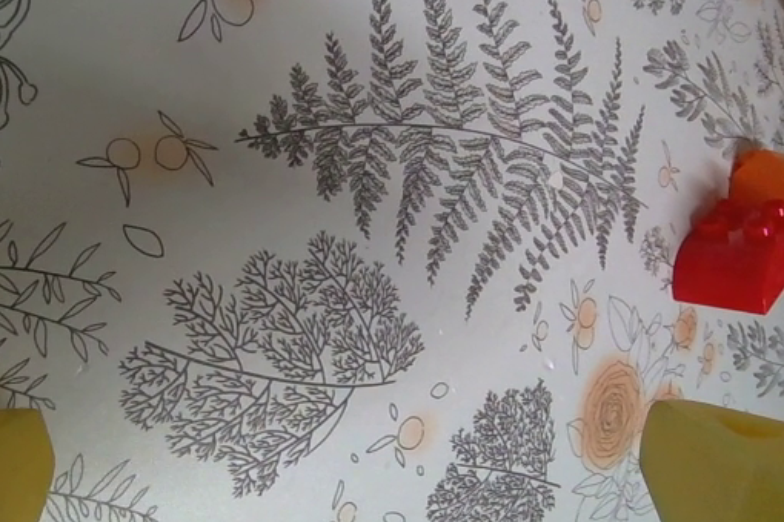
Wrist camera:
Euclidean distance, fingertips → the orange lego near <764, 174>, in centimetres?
24.8
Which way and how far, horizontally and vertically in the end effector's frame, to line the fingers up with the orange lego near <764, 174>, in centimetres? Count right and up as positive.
18.2, -2.4
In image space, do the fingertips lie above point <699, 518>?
yes
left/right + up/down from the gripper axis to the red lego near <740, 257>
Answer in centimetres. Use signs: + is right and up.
14.7, -3.8
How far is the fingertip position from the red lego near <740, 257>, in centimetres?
19.3
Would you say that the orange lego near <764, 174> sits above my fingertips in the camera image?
yes
